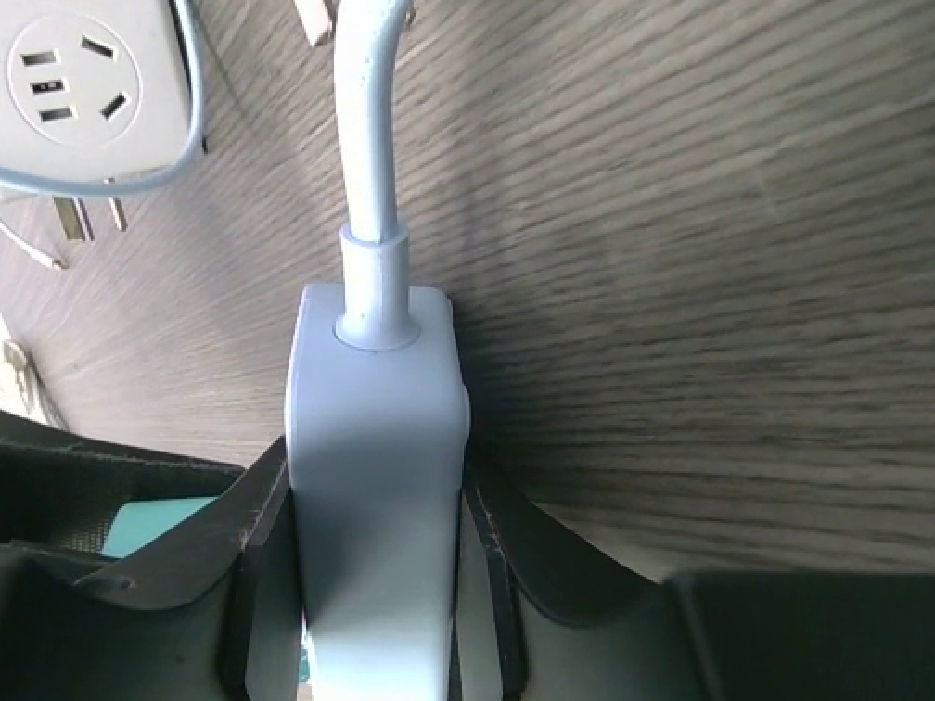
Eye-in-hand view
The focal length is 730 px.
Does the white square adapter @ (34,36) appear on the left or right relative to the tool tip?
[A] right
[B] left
B

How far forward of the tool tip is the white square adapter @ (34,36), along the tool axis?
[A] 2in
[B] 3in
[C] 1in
B

